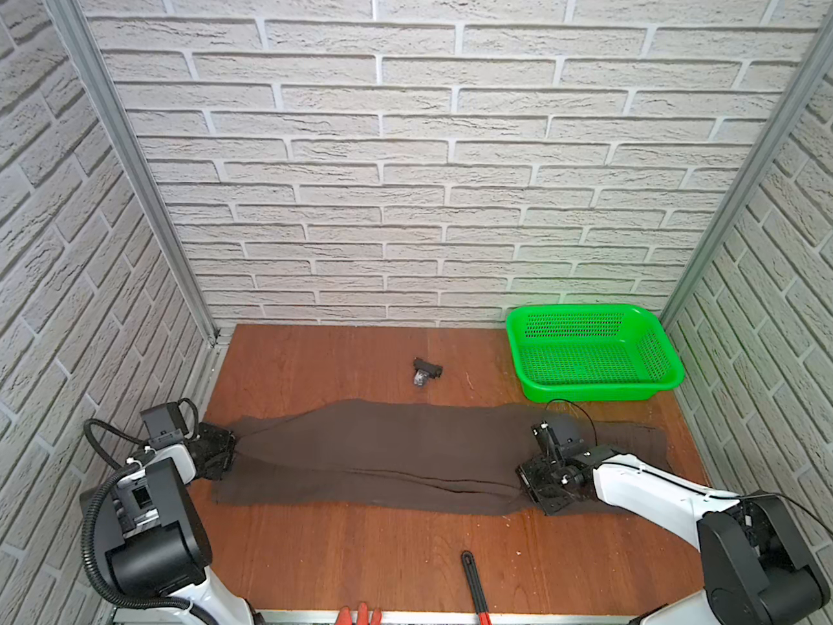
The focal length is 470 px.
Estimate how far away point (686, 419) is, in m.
1.142
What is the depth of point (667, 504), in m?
0.547
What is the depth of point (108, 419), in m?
0.865
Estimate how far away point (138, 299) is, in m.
0.953
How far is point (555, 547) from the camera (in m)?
0.890
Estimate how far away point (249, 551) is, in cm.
87.1
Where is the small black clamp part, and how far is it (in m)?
(423, 371), 1.139 m
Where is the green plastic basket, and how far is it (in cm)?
(614, 352), 121.9 cm
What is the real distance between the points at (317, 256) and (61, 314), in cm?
52.7
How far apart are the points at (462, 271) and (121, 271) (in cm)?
72.4
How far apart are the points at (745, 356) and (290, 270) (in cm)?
101.9
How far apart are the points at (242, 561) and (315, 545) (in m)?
0.134
